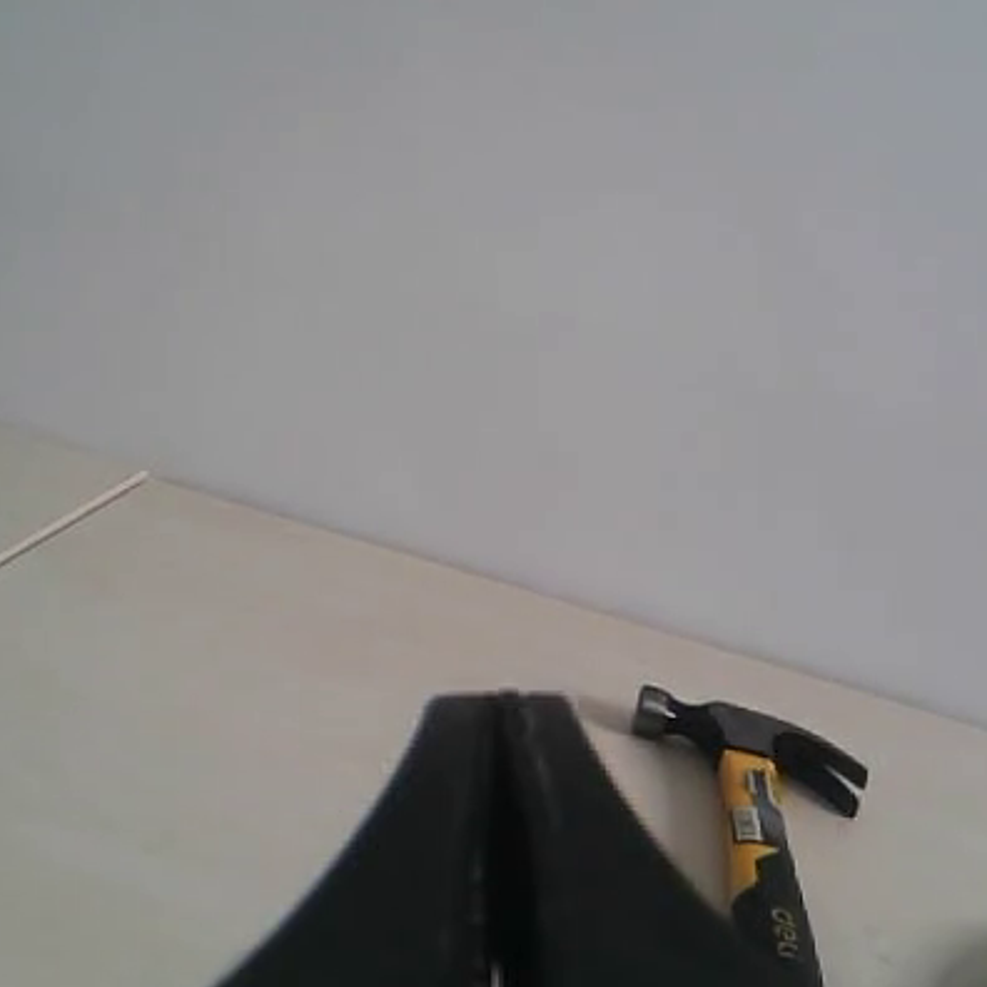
**Question:** Forward distance along the gripper's axis, fingertips to the handle?
(A) 27.6 cm
(B) 16.0 cm
(C) 82.0 cm
(D) 47.6 cm
**Answer:** A

**Question:** In the image, to point at the handle, up or down for the end effector?
(A) up
(B) down
**Answer:** B

**Question:** how far left or right do the fingers have to go to be in line with the handle
(A) 10.1 cm right
(B) 10.1 cm left
**Answer:** A

